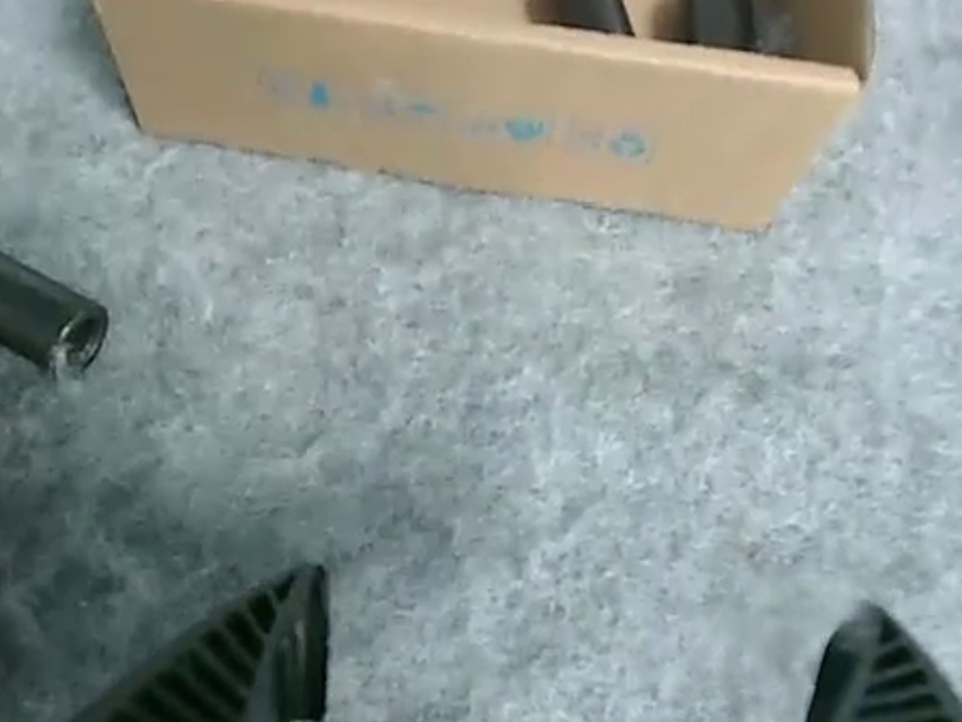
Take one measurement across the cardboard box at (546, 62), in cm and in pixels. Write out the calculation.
Real span ≈ 15.5 cm
Endpoints: (117, 62), (870, 62)
Span in the image = 870 - 117 = 753 px
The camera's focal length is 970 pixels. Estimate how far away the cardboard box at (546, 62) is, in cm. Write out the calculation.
Depth = focal length · real span / span in the image = 970 · 15.5 / 753 = 20.0 cm
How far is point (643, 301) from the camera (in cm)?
22.3
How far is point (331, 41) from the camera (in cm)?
19.4
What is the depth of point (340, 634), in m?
0.20
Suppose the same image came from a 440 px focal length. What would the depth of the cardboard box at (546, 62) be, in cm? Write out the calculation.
Depth = focal length · real span / span in the image = 440 · 15.5 / 753 = 9.1 cm
